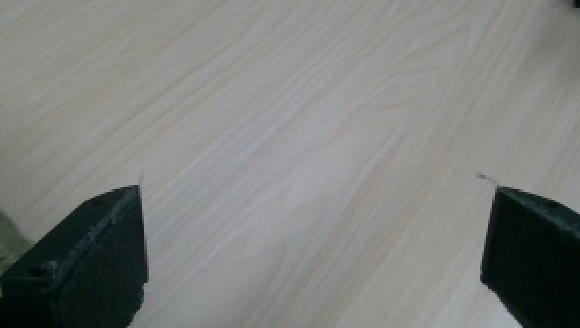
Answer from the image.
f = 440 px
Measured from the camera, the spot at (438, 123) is 306 millimeters away.
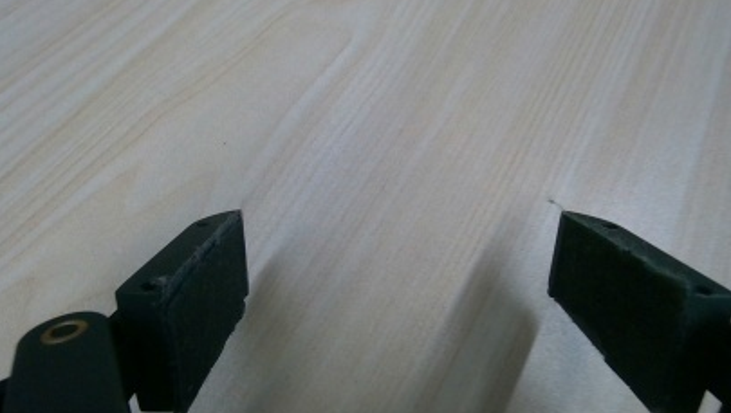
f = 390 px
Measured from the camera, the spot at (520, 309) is 109 millimeters away.
